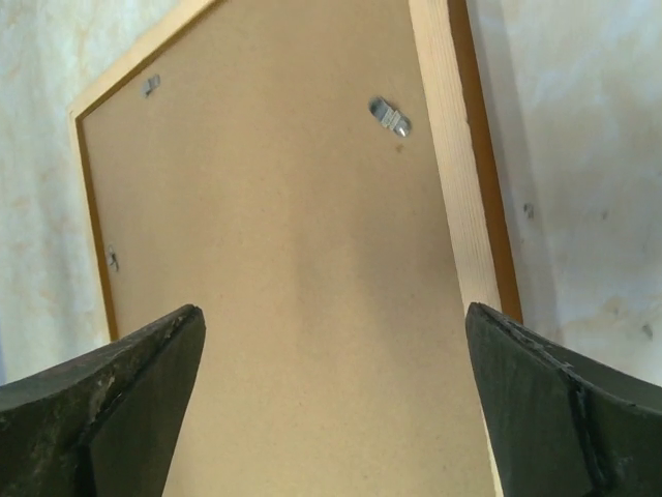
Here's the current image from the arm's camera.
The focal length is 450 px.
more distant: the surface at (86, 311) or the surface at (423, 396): the surface at (86, 311)
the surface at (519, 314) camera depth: 17 cm
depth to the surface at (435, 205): 19 cm
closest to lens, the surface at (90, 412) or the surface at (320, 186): the surface at (90, 412)
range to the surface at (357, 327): 22 cm
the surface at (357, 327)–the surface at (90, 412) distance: 15 cm
